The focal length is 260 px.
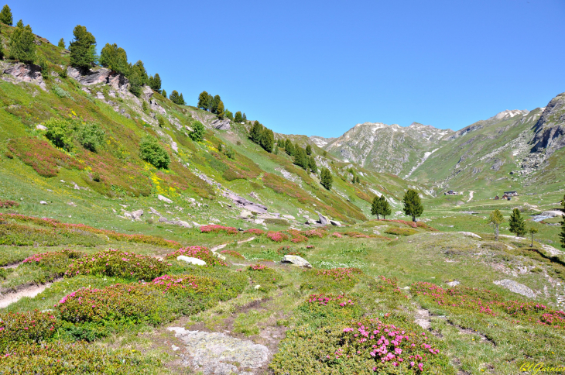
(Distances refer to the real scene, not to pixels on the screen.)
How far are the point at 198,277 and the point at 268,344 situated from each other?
21.7 feet

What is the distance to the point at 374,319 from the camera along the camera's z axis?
10.4 meters

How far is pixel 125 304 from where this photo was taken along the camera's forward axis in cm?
998

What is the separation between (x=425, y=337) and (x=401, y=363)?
226 centimetres

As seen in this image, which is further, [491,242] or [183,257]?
[491,242]

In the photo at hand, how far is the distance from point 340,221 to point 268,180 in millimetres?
24795

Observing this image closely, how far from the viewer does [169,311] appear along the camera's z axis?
36.3 feet

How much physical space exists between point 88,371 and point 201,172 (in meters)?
61.6

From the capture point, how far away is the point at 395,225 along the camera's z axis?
201 ft

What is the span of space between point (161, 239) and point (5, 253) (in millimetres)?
13326

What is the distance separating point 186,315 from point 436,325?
1117cm

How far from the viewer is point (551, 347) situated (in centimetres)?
891

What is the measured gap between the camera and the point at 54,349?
277 inches

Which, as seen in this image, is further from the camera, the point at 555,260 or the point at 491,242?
the point at 491,242

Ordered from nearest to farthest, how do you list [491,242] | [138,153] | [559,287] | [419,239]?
1. [559,287]
2. [491,242]
3. [419,239]
4. [138,153]

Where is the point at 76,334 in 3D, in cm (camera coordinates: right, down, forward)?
(-672, 478, 845)

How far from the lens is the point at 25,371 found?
598 cm

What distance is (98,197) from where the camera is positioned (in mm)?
36125

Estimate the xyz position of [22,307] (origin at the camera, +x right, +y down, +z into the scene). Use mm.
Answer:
(-9388, 4323, 9367)

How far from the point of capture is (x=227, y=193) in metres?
61.6

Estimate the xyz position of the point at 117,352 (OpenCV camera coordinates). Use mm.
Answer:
(-4825, 4825, 7566)

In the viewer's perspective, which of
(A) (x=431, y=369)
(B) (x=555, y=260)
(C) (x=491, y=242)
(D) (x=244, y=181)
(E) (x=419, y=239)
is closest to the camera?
(A) (x=431, y=369)

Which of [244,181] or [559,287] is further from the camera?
[244,181]
